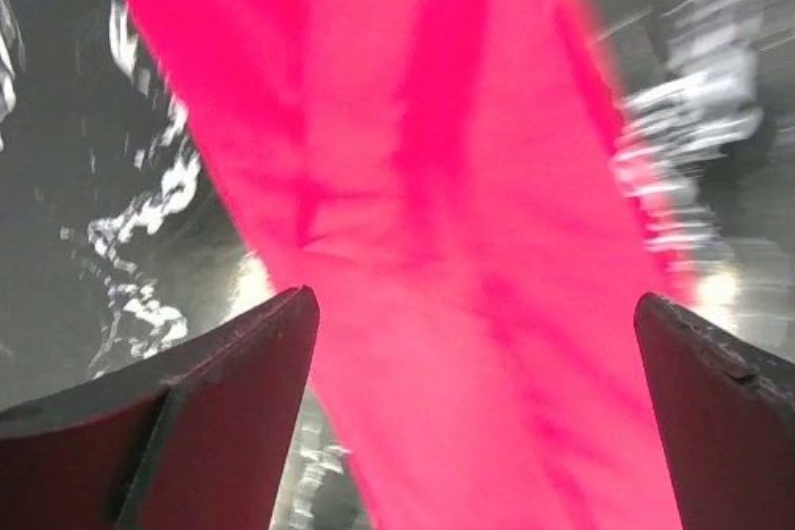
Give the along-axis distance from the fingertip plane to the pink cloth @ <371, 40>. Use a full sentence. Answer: Along the gripper's pointing direction, the pink cloth @ <371, 40> lies ahead of the fingertips by 20.4 centimetres.
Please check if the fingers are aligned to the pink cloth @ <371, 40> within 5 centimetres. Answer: No.
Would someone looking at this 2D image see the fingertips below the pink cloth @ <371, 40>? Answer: Yes.
